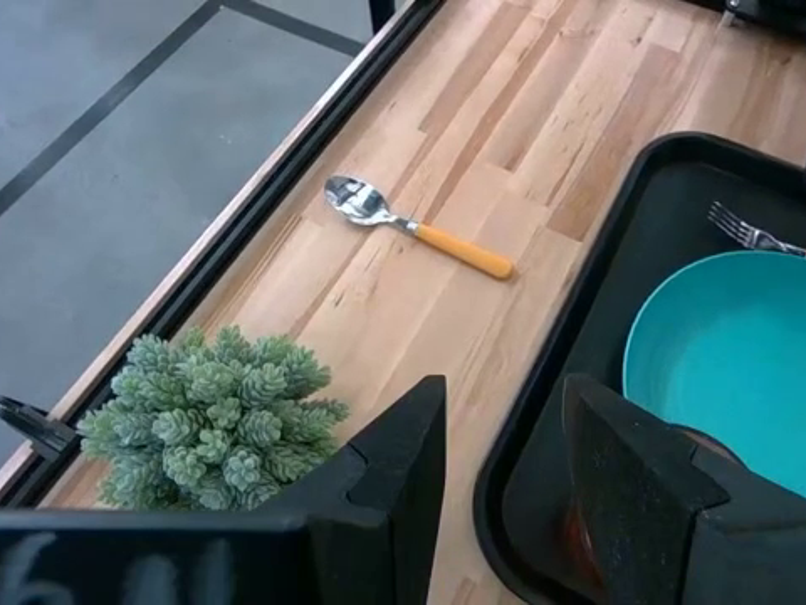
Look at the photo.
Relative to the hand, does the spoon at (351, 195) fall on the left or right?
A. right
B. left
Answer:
B. left
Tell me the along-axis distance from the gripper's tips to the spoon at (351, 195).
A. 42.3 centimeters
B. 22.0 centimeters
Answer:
A. 42.3 centimeters
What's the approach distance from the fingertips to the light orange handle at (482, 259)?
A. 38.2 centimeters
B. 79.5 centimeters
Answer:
A. 38.2 centimeters
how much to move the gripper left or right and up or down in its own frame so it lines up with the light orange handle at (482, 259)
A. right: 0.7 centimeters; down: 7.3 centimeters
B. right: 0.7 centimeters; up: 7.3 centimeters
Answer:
A. right: 0.7 centimeters; down: 7.3 centimeters
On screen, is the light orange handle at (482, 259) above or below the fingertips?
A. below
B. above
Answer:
B. above
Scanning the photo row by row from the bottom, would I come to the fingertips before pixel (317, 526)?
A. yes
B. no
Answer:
B. no
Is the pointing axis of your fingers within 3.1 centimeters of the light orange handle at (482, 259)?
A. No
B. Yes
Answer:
A. No
